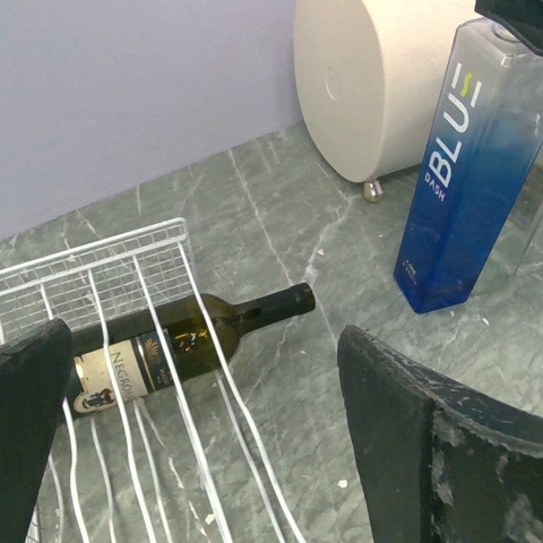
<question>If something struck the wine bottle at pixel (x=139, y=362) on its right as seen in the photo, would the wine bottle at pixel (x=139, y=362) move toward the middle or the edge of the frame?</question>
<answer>the edge</answer>
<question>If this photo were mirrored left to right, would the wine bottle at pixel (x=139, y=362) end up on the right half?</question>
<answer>yes</answer>
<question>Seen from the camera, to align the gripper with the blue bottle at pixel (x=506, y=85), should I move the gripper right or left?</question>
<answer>right</answer>
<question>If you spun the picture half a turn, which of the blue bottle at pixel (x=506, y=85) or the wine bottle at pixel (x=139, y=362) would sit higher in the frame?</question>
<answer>the wine bottle</answer>
